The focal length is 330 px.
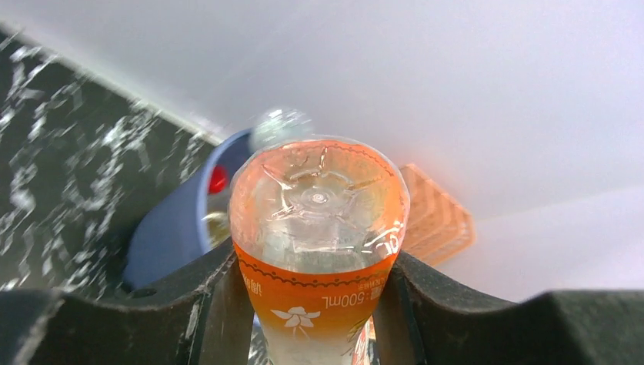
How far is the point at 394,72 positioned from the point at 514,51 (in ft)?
0.647

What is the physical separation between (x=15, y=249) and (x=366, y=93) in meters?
0.573

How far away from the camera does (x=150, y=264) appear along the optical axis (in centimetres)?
41.1

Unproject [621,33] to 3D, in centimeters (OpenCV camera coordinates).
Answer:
(47.4, -23.6, 52.9)

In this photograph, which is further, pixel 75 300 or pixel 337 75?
pixel 337 75

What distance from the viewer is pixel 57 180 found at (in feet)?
1.509

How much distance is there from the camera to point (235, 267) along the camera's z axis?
9.8 cm

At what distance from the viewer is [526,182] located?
894mm

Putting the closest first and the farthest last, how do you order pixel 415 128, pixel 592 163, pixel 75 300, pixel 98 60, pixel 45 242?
1. pixel 75 300
2. pixel 45 242
3. pixel 98 60
4. pixel 415 128
5. pixel 592 163

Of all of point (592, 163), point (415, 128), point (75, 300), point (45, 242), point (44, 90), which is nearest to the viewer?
point (75, 300)

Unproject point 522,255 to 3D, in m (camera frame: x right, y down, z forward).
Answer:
(0.544, 0.197, 0.897)

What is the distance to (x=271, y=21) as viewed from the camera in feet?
1.635

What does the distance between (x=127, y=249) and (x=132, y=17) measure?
1.141 ft

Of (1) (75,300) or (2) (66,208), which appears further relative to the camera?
(2) (66,208)

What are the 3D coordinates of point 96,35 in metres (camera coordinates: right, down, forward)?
(-0.350, -0.229, 0.508)

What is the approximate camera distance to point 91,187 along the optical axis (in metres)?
0.489

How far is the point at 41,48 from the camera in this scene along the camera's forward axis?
19.67 inches

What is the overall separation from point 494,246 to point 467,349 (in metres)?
1.035

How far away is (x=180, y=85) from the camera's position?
1.967 ft

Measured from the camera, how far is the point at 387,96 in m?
0.632

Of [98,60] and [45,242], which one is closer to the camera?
[45,242]

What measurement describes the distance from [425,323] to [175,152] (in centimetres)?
63.1

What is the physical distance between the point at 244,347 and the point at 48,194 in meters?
0.488
